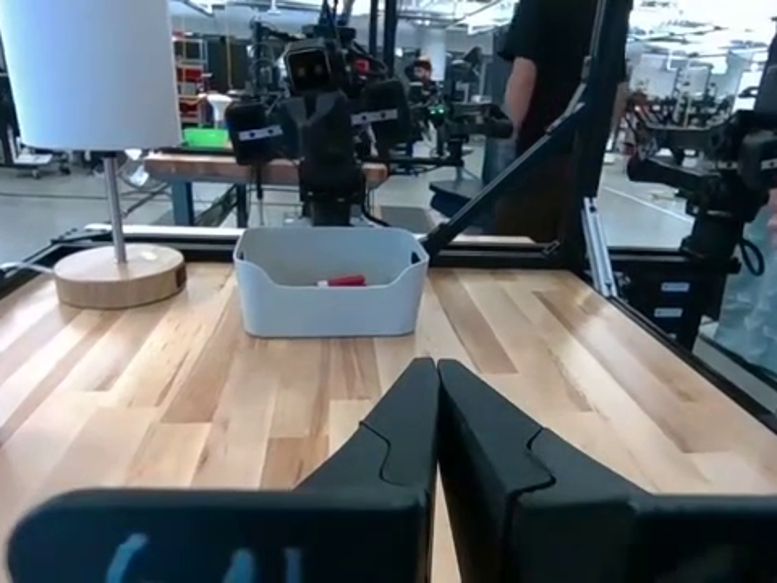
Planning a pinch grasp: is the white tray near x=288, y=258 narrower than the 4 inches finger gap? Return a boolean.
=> false
